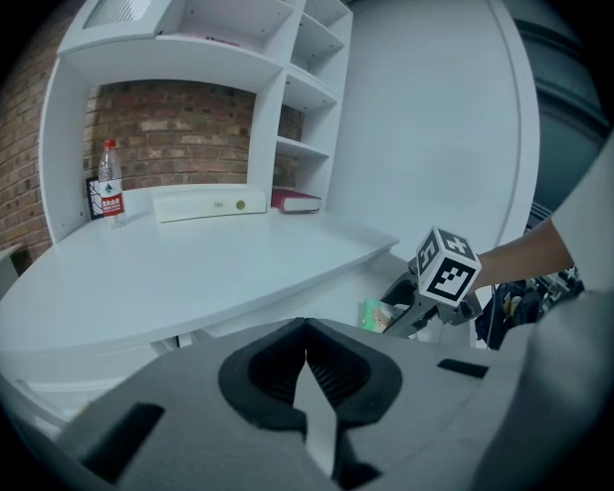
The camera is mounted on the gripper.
please estimate depth for the spot at (405, 214)
In cm, please.
Answer:
About 66.1 cm.
Depth order question: does the spot at (440, 283) come after the spot at (315, 255) going away from the camera? Answer yes or no.
Answer:
No.
depth of the spot at (236, 148)
In cm, please.
Answer:
About 59.4 cm.
How far does the spot at (293, 254) sit from the spot at (315, 255) in cm?
Answer:
About 4.2 cm.
is the spot at (269, 214) further away than 82 cm from cam
Answer yes or no.
Answer:
No.
What's the camera's distance to the spot at (293, 254) in cm?
Answer:
About 26.2 cm.
Let me know the depth of the spot at (309, 206). In cm, please.
Answer:
About 56.4 cm.
